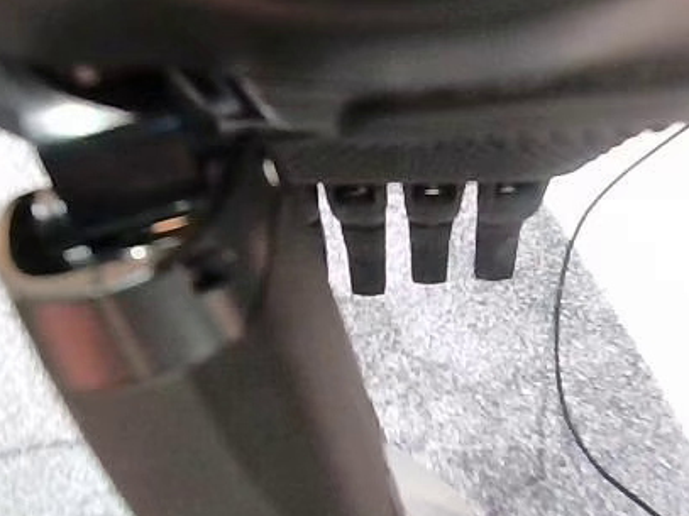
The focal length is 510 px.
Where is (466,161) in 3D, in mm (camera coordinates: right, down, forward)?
(17, -13, 73)

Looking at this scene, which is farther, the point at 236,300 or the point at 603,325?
the point at 603,325

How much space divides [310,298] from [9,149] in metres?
0.621

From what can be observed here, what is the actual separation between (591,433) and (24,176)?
0.646 m

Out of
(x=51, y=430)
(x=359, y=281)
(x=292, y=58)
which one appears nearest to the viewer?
(x=292, y=58)

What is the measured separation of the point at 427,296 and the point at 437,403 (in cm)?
11.4

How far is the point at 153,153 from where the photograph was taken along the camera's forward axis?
5.9 cm

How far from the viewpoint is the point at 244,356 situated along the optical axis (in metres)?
0.064

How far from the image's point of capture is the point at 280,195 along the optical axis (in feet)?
0.230

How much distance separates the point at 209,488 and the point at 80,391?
0.068ft

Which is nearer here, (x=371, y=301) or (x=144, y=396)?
(x=144, y=396)

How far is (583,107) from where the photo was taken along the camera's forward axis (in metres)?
0.056

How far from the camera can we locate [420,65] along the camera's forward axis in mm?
53

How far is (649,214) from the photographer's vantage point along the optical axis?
1.883 ft

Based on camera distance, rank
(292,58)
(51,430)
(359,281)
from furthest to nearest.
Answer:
(51,430) > (359,281) > (292,58)

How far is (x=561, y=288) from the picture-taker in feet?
1.798

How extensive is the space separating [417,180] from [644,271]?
22.65 inches

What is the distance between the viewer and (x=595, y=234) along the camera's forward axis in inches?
22.30

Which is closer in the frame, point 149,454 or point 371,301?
point 149,454

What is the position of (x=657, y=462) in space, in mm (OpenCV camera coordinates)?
(326, 213, 493)

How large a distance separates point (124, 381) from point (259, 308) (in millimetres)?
18

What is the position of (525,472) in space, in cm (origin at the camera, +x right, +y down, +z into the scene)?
(18.5, 22.0, 49.2)

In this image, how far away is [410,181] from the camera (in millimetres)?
80
